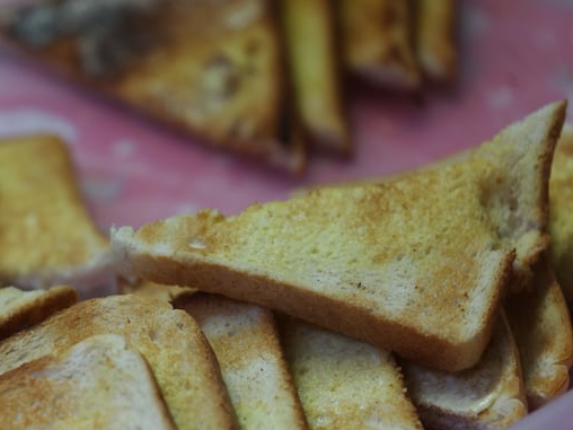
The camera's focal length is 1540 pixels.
distance camera to the white bread slice located at [369, 248]: 46.9 cm
